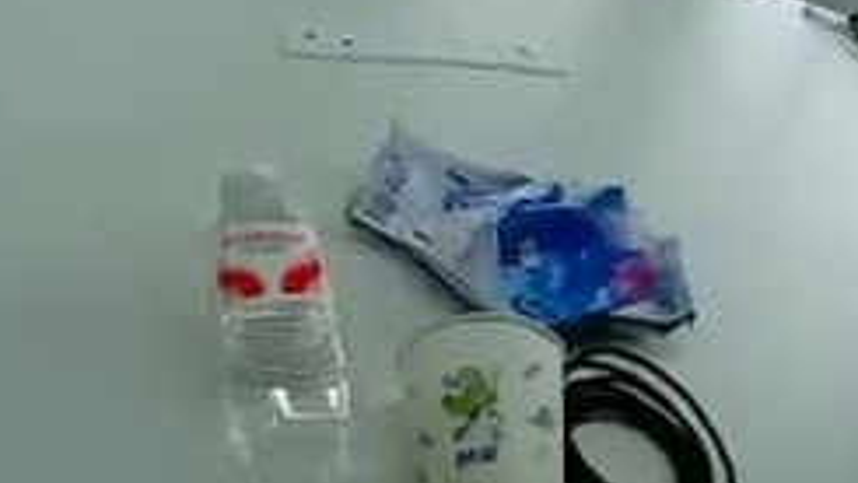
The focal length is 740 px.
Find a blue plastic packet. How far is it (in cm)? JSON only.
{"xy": [565, 257], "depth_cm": 42.4}
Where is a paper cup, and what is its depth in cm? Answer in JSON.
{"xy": [478, 372], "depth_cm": 29.0}
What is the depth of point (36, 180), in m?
0.378
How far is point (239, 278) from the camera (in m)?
0.301
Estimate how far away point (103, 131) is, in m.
0.429
